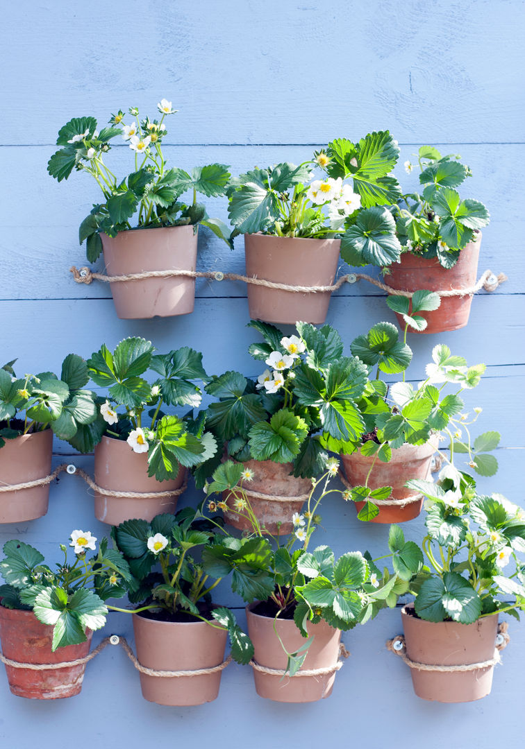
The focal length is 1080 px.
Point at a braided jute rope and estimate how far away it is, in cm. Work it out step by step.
Pixel: (348, 277)
Endpoints: (72, 271), (501, 283)
Size in pixels = sqrt((501 - 72)^2 + (283 - 271)^2) = 429 px
Actual size ≈ 58.4 cm
Depth = focal length * actual size / size in pixels = 1080 * 58.4 / 429 = 147.0 cm
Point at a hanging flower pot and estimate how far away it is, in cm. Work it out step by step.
Pixel: (449, 656)
Endpoints: (394, 638), (491, 675)
Size in pixels = sqrt((491 - 394)^2 + (675 - 638)^2) = 104 px
Actual size ≈ 13.5 cm
Depth = focal length * actual size / size in pixels = 1080 * 13.5 / 104 = 140.2 cm
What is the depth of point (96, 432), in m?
1.382
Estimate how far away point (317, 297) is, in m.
1.402
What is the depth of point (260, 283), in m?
1.391
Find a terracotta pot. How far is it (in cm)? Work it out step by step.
Pixel: (437, 282)
Endpoints: (385, 279), (472, 286)
Size in pixels = sqrt((472 - 385)^2 + (286 - 279)^2) = 87 px
Actual size ≈ 11.6 cm
Depth = focal length * actual size / size in pixels = 1080 * 11.6 / 87 = 144.0 cm
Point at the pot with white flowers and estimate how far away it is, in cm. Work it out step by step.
Pixel: (142, 211)
Endpoints: (110, 118), (176, 313)
Size in pixels = sqrt((176 - 110)^2 + (313 - 118)^2) = 206 px
Actual size ≈ 26.4 cm
Depth = focal length * actual size / size in pixels = 1080 * 26.4 / 206 = 138.4 cm
